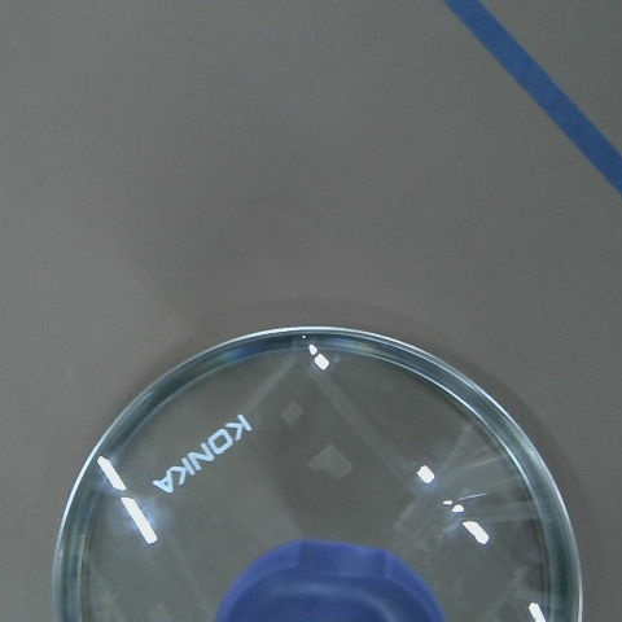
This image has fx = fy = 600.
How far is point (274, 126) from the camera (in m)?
0.22
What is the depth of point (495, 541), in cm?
20.7
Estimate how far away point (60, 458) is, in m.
0.21
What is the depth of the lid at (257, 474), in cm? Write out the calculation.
True span ~ 16.3 cm
Endpoints: (80, 474), (548, 474)
Span in pixels = 548 - 80 = 468 px
Distance = focal length * true span / span in pixels = 600 * 16.3 / 468 = 20.9 cm
